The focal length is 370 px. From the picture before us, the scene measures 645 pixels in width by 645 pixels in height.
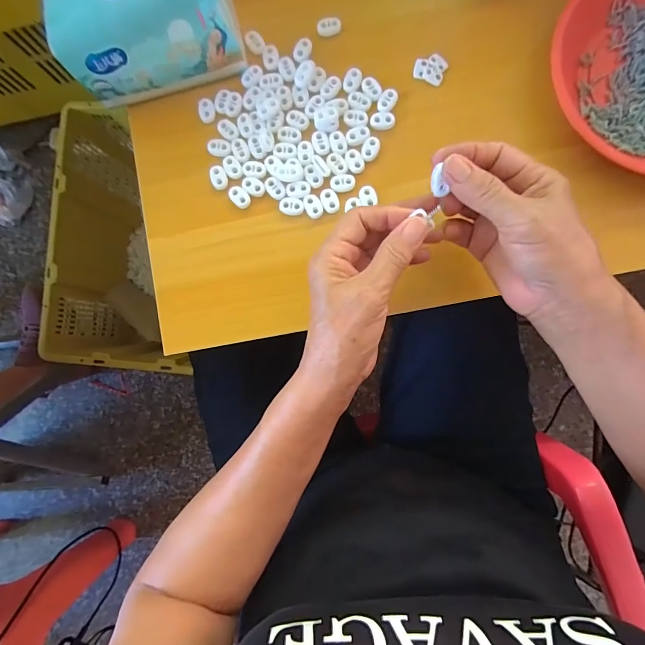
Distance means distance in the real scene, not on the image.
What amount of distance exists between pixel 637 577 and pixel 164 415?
2.810 feet

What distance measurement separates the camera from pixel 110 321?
0.800 metres

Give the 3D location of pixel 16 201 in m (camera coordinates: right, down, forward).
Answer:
(-0.723, -0.286, 0.865)

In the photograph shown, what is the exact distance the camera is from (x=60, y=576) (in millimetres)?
665

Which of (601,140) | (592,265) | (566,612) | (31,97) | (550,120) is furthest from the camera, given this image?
(31,97)

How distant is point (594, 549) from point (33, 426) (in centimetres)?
107.0

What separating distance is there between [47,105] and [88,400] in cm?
74.3

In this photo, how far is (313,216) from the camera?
1.099ft

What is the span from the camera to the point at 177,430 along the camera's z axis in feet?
2.911

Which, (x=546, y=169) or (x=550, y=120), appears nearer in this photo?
(x=546, y=169)

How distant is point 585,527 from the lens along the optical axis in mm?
361

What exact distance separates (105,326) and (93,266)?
12.9 cm

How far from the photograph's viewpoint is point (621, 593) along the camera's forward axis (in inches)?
13.40

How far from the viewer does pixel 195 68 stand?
0.323 m

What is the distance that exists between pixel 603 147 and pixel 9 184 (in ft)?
3.586

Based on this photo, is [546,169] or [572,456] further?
[572,456]

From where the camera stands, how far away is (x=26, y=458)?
63.9 centimetres

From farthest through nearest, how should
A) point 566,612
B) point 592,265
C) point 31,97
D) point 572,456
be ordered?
point 31,97 > point 572,456 > point 592,265 > point 566,612

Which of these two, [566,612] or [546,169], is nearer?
[566,612]

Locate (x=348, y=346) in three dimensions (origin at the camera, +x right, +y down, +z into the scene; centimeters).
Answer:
(1.7, 1.5, 24.0)

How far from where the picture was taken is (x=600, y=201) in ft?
1.152

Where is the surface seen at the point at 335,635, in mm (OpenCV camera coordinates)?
(7, 156, 182)

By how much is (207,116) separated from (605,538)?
1.806 feet
